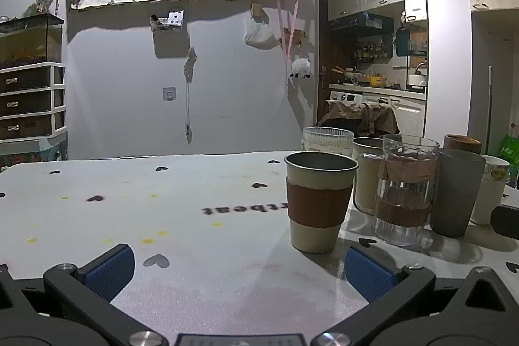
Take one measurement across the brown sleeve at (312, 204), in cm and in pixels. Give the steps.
Actual size ≈ 6.6 cm
Endpoints: (287, 202), (347, 207)
Apparent size = √((347 - 287)² + (207 - 202)²) = 60 px
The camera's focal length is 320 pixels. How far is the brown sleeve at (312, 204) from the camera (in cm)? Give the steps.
Depth = focal length × actual size / apparent size = 320 × 6.6 / 60 = 35.2 cm
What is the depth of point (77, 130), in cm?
127.2
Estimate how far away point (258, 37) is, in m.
1.31
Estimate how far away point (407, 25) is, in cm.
209.5
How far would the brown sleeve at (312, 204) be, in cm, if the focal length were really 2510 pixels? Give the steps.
Depth = focal length × actual size / apparent size = 2510 × 6.6 / 60 = 276.1 cm
